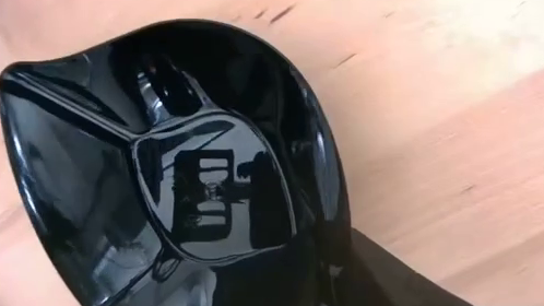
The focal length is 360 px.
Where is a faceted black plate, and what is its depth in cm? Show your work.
Pixel: (173, 149)
Endpoints: (16, 180), (343, 180)
Size in the image = 343 - 16 = 327 px
Physical size ≈ 8.9 cm
Distance = focal length × physical size / size in the image = 360 × 8.9 / 327 = 9.8 cm
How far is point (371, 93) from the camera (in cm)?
10.4
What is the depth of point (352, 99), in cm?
10.5
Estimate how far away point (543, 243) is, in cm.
11.2
